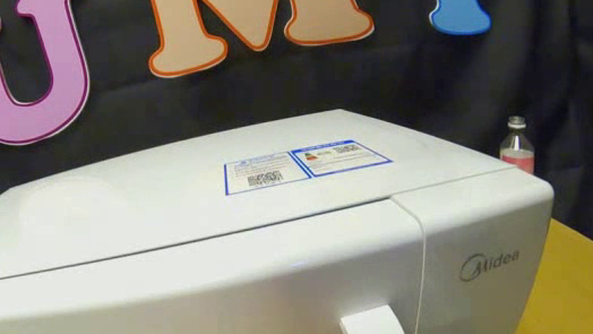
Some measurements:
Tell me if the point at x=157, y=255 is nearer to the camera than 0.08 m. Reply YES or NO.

NO

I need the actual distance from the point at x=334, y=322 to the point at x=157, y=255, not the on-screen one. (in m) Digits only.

0.067

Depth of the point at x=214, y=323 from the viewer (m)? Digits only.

0.103

